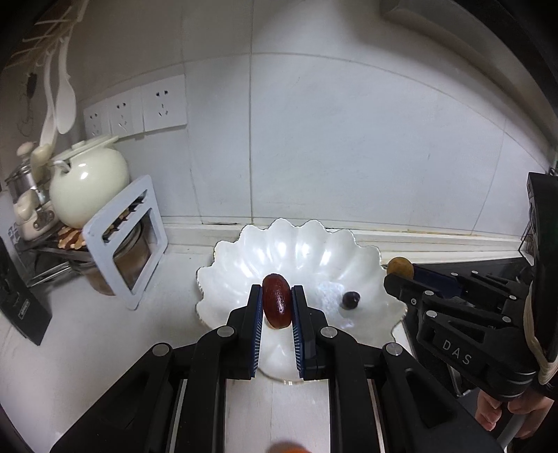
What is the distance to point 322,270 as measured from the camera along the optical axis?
36.9 cm

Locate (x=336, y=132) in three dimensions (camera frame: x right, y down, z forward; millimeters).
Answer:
(97, -169, 310)

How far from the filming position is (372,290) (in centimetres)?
30.5

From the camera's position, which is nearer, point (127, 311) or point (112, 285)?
point (112, 285)

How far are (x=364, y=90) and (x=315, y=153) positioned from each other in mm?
141

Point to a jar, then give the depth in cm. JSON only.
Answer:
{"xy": [129, 244], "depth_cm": 29.4}

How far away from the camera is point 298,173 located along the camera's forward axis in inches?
14.01

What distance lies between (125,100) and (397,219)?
23.10 inches

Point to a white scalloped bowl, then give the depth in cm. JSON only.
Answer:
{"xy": [244, 251], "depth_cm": 34.7}

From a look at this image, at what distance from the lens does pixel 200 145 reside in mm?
325

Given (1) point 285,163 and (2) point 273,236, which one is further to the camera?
(2) point 273,236

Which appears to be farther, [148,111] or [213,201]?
[213,201]

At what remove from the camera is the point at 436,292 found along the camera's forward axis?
0.113 metres

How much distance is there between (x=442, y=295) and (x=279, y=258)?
0.285 m

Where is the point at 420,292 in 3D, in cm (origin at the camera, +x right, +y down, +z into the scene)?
(10.3, 4.0, 12.4)

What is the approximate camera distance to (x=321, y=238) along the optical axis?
38.3 centimetres

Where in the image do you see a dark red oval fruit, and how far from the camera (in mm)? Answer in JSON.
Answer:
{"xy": [276, 304], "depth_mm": 113}

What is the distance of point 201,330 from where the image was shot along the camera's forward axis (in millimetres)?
276

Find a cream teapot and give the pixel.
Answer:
(87, 185)

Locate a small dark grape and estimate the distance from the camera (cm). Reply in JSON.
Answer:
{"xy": [349, 299], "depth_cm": 29.8}

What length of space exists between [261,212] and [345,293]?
212 mm

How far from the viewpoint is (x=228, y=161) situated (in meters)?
0.344
